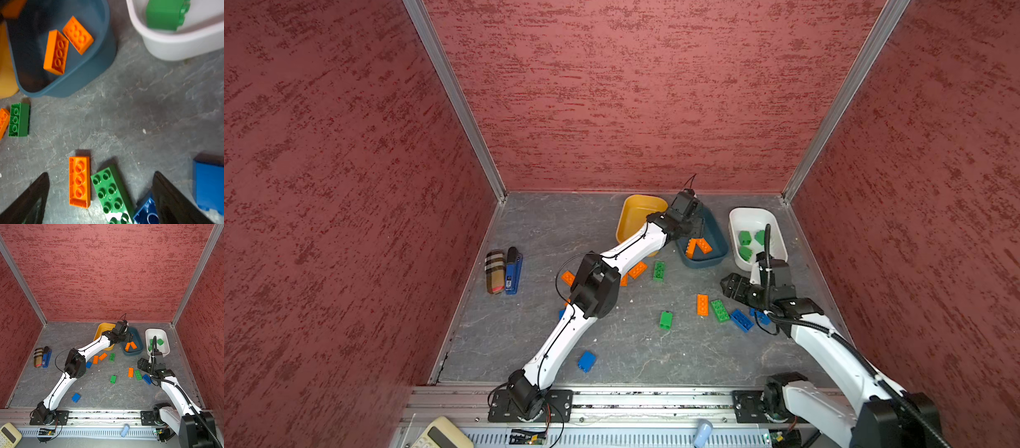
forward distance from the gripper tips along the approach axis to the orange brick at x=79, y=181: 6.5cm.
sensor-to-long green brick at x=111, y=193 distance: 15.8cm.
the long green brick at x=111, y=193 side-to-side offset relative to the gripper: Right 1.7cm.
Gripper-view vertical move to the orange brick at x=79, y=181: Down.
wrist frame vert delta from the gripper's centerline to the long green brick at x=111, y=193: Down 7.3cm.
